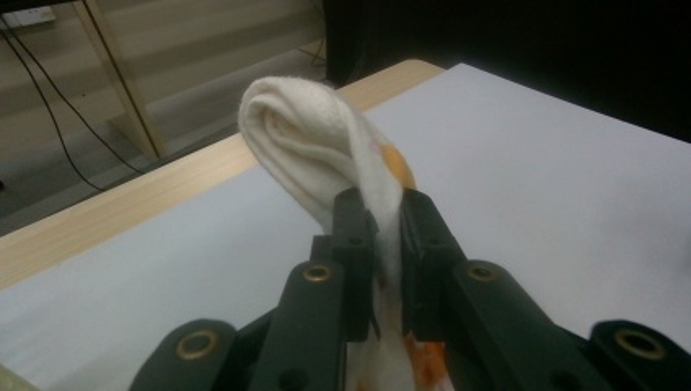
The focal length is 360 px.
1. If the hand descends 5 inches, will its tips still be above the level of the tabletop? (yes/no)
yes
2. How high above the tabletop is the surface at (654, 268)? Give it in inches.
Its height is 0.0 inches.
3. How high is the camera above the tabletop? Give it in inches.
It's 10.1 inches up.
